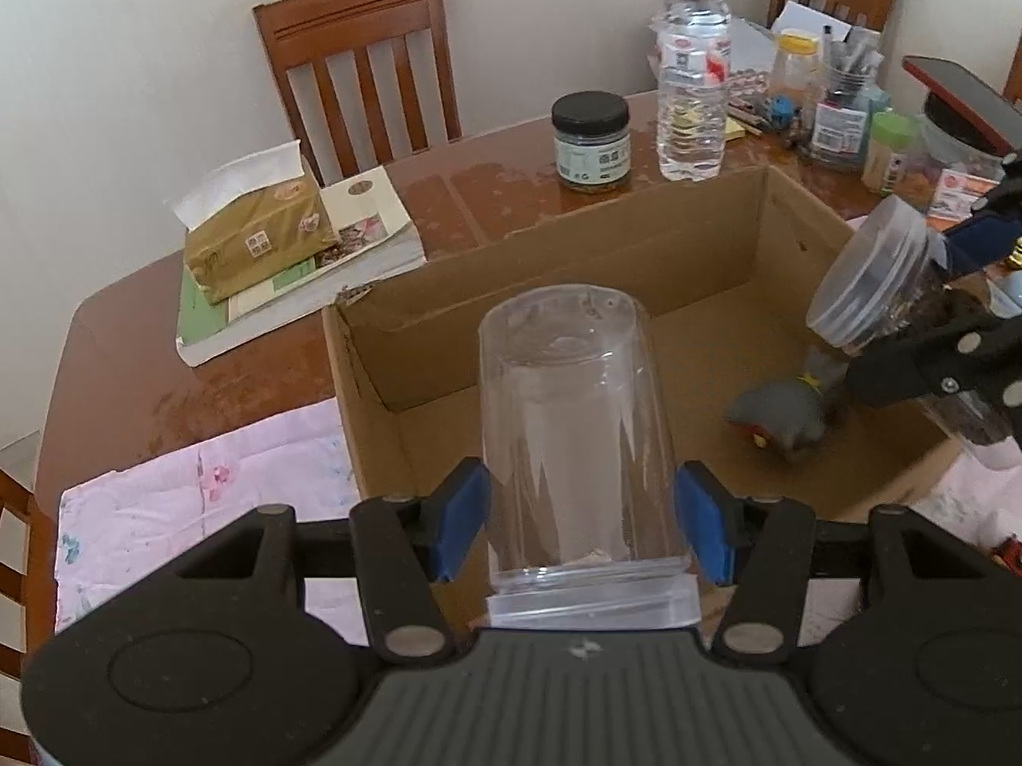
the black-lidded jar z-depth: 48.6 centimeters
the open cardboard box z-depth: 34.8 centimeters
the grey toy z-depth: 30.0 centimeters
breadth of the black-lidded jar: 6.8 centimeters
